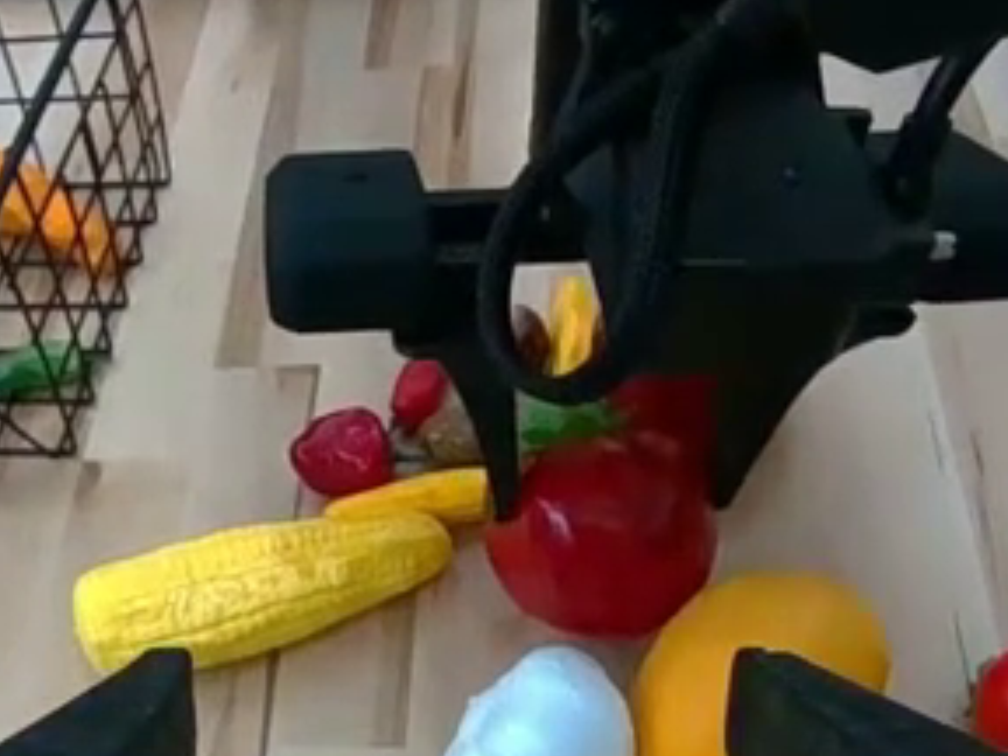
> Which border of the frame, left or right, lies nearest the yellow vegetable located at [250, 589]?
left
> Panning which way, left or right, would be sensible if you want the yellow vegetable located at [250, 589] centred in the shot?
left
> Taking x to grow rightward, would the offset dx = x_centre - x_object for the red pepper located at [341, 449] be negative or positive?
positive
